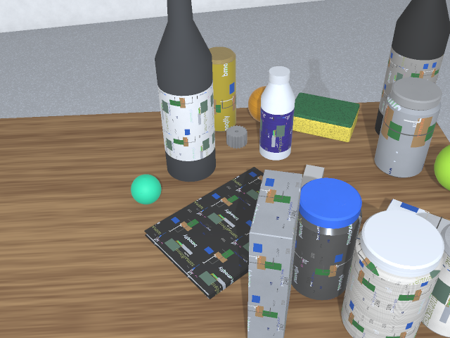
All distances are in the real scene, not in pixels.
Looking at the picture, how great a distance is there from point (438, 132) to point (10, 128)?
724mm

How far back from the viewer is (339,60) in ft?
9.471

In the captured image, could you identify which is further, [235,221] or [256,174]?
[256,174]

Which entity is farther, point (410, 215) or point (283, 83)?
point (283, 83)

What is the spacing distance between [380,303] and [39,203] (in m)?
0.491

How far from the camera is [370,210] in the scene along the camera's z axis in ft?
2.379

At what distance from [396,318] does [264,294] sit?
0.138 metres

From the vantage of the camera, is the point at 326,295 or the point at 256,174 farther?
the point at 256,174

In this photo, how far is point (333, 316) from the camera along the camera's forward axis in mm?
595

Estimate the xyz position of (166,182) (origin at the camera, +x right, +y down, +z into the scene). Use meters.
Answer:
(-0.088, 0.021, 0.778)

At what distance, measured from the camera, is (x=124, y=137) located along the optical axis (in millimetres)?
868

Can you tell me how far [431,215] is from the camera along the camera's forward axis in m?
0.677

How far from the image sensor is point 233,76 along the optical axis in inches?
32.09

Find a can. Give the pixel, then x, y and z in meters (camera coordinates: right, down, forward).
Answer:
[223,87], at (-0.002, -0.128, 0.816)

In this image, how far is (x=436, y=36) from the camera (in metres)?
0.723

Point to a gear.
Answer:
[236, 136]

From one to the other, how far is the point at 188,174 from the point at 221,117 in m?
0.132

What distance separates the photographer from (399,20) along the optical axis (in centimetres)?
75.2

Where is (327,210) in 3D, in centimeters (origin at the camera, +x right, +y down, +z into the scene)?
(10.5, 4.3, 53.4)
